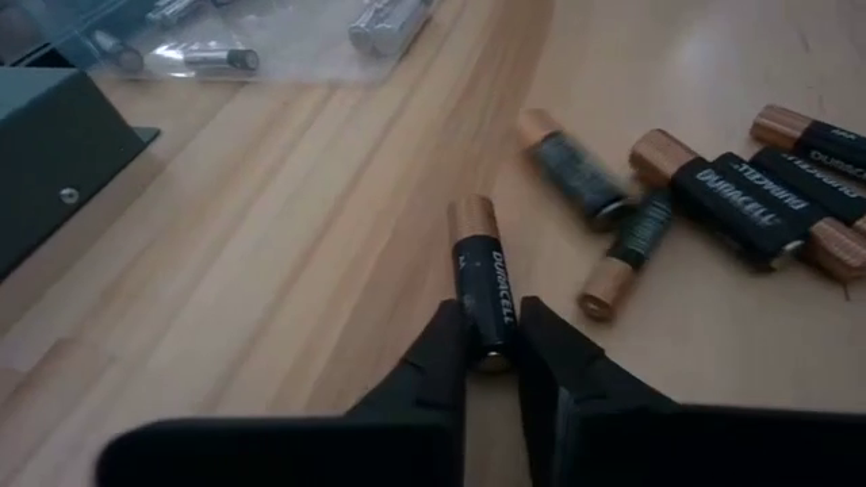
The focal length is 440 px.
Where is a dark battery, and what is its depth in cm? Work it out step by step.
Position in the image: (713, 198)
Endpoints: (638, 139), (792, 255)
Size in pixels = √((792 − 638)² + (255 − 139)²) = 193 px
Real size ≈ 4.9 cm
Distance = focal length × real size ÷ size in pixels = 440 × 4.9 ÷ 193 = 11.2 cm
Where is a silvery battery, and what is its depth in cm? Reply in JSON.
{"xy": [238, 60], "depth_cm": 22.5}
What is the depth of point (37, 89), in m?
0.161
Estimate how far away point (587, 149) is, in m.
0.144
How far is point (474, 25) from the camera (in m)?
0.207
